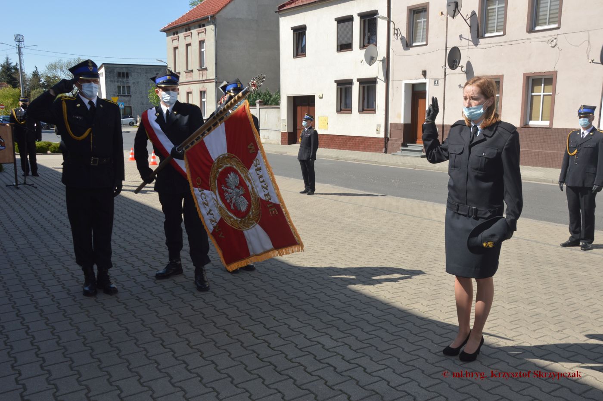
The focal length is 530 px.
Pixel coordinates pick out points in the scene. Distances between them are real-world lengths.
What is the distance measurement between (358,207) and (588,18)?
12600 mm

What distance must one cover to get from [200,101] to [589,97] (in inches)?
1168

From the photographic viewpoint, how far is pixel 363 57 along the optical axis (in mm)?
26562

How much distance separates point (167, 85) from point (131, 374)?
116 inches

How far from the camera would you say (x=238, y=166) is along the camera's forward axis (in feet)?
18.4

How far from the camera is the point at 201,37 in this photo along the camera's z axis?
39500 millimetres

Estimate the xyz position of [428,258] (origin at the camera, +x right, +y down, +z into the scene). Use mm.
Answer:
(1647, 755, 6887)

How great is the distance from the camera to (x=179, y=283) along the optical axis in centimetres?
571

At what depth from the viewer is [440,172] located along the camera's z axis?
18.8m

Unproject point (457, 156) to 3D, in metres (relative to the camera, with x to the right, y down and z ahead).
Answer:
(1.13, -0.32, 3.83)

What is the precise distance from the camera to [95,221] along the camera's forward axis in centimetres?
527

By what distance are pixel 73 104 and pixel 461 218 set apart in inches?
146

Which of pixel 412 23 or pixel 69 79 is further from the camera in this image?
pixel 412 23

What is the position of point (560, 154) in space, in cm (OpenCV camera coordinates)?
(921, -164, 1886)

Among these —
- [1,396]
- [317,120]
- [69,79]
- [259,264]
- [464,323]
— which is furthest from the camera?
[317,120]

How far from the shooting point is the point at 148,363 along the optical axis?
12.5ft

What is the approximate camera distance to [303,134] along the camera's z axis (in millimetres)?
12891

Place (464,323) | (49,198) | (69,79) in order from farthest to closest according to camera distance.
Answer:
(49,198)
(69,79)
(464,323)

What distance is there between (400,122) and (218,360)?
22.1m

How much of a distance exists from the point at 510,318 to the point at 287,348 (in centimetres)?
209

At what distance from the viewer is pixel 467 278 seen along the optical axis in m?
3.84

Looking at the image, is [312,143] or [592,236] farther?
[312,143]
